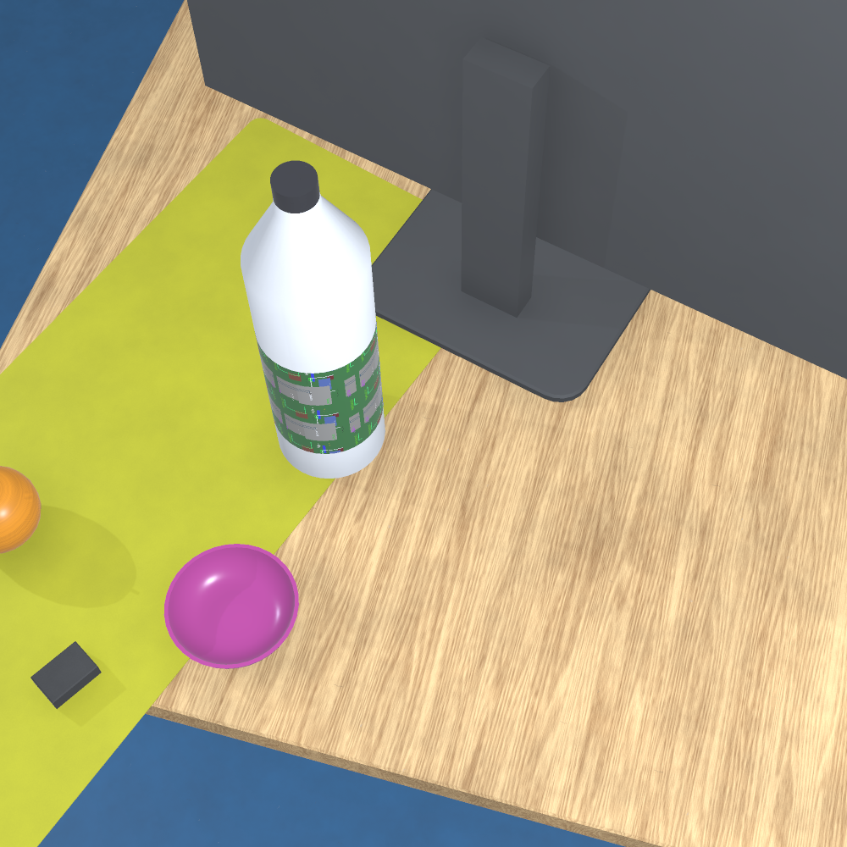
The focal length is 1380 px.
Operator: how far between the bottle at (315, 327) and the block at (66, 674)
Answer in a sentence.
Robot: It comes to 12.7 inches.
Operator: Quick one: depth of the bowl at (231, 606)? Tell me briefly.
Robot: Around 41.3 inches.
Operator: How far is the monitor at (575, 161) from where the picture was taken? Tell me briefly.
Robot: Approximately 40.1 inches.
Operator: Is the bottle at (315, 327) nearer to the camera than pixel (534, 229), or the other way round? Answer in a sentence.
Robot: The nearer one is the bottle at (315, 327).
